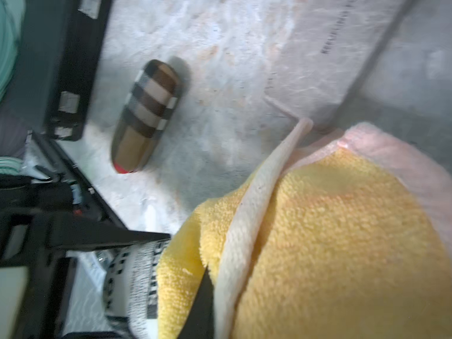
Q1. how long is the thing, the plaid case @ (153,97)
1) 82 mm
2) 156 mm
3) 43 mm
4) 22 mm
A1. 2

Q2. Hey, how wide's the plaid case @ (153,97)?
1) 60 mm
2) 21 mm
3) 36 mm
4) 13 mm
A2. 1

